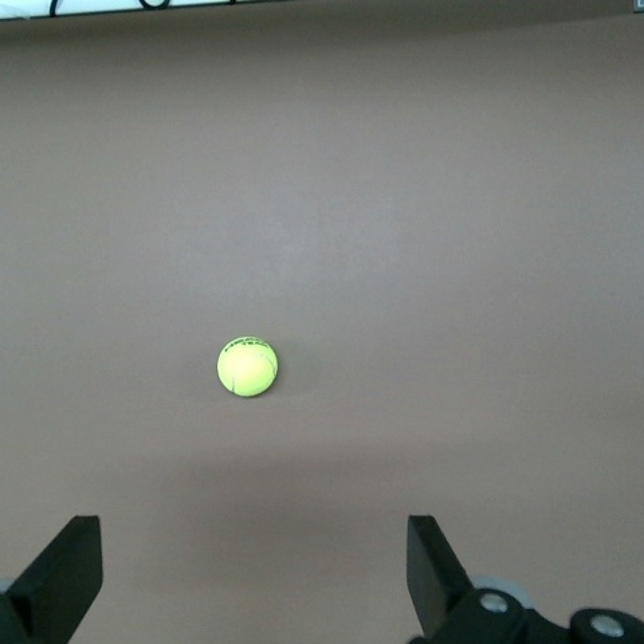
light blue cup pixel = Not visible
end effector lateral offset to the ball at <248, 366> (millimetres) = left 33
